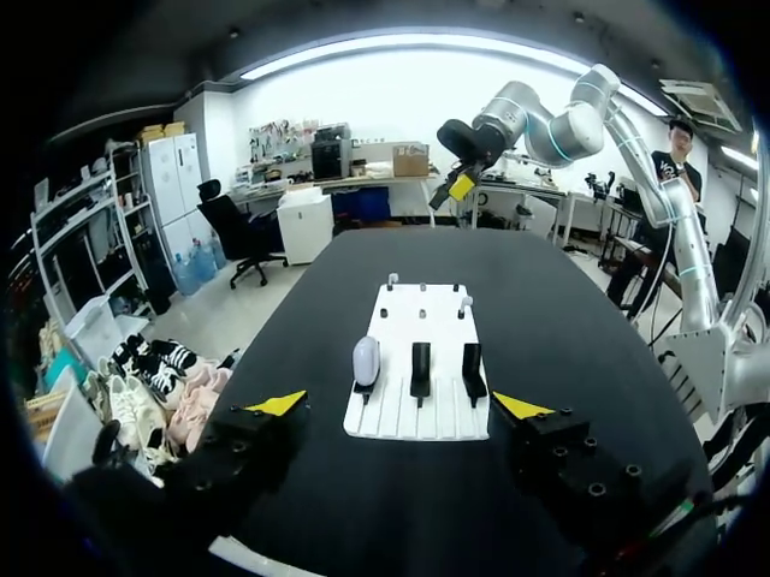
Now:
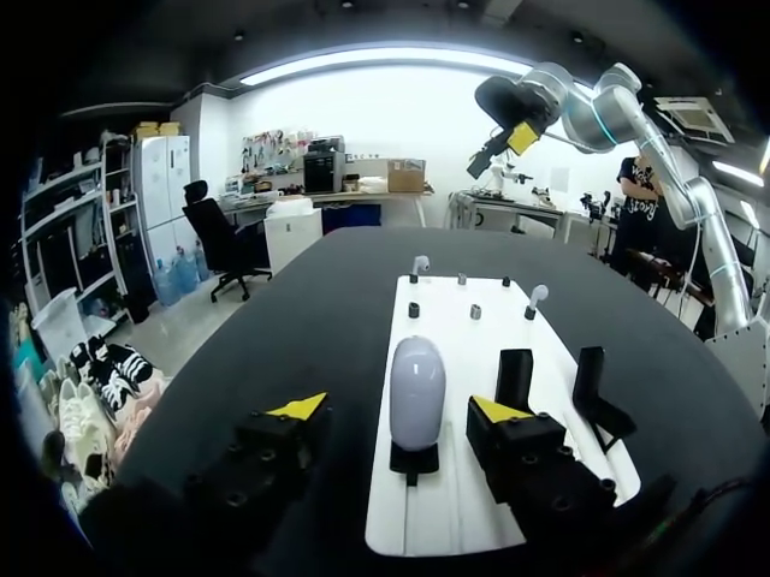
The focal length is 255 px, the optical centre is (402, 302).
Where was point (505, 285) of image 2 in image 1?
[455, 290]
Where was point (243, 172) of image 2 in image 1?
[252, 162]
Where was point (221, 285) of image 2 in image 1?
[239, 272]
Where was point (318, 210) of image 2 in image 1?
[327, 197]
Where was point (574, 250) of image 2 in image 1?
[547, 247]
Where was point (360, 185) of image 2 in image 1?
[367, 170]
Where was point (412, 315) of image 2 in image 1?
[383, 316]
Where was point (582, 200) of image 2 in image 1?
[587, 179]
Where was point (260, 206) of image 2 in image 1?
[271, 194]
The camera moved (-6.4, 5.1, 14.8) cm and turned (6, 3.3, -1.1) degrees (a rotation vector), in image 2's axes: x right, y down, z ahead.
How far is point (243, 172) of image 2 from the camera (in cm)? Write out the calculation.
Same point in image 1: (252, 162)
Lens distortion: too large to triangulate
Depth by eye ≈ 272.3 cm
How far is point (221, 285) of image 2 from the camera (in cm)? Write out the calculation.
Same point in image 1: (239, 272)
Lens distortion: too large to triangulate
Depth by eye ≈ 198.5 cm
